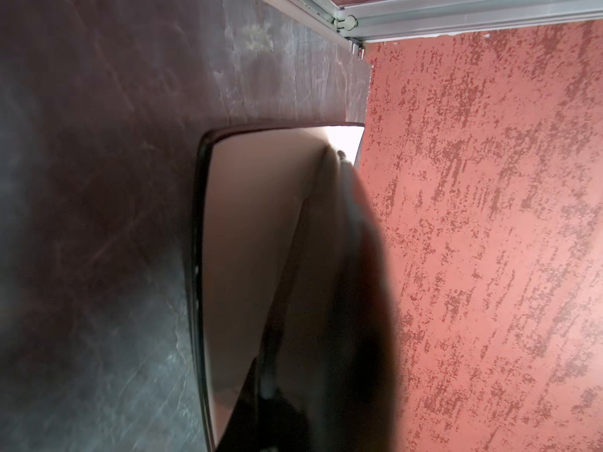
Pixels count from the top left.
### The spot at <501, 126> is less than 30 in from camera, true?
yes

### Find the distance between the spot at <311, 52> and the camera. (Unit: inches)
7.1 in

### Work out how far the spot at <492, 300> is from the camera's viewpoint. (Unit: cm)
39.4 cm

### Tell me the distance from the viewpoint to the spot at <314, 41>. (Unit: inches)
7.1 in

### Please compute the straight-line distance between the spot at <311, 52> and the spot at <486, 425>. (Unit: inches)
23.7 in

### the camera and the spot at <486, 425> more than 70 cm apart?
no

